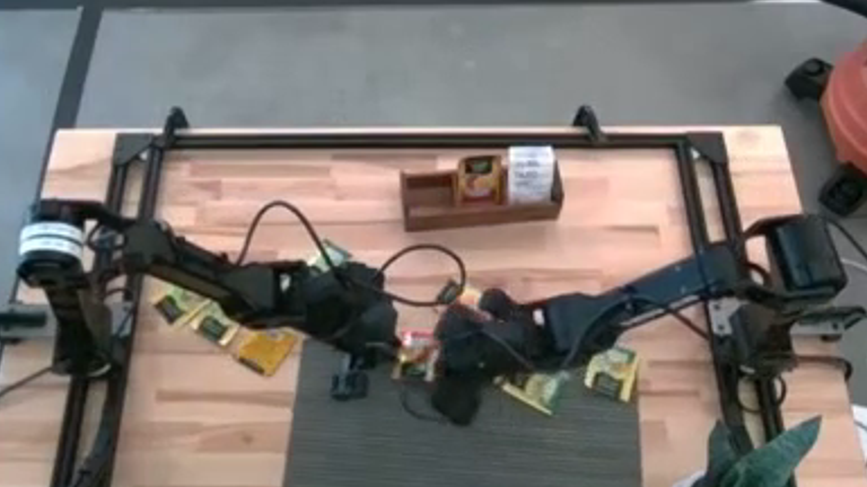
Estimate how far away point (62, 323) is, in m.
0.850
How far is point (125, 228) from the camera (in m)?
0.736
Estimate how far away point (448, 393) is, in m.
0.900
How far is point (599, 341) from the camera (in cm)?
78.6
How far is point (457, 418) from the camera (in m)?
0.905
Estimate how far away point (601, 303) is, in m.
0.778
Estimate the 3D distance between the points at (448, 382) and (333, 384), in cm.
15.9
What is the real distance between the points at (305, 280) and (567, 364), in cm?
32.8
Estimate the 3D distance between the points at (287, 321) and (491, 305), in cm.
27.7
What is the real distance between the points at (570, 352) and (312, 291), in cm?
31.0
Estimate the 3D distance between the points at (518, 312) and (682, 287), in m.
0.194
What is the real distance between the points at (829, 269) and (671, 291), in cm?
14.0
